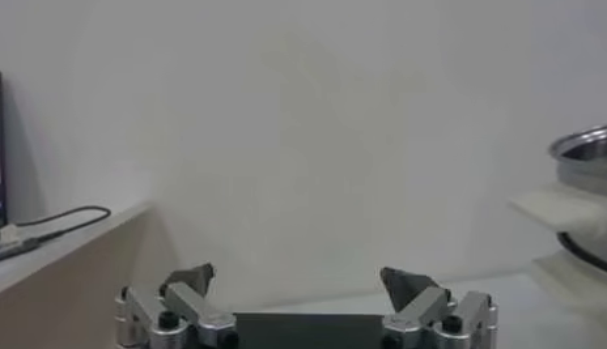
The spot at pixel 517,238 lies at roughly 638 mm from the camera.
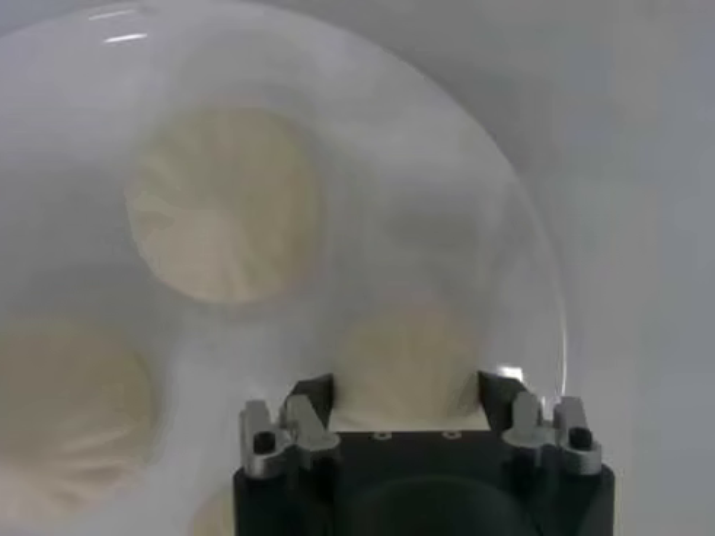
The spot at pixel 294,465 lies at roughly 149 mm from the camera.
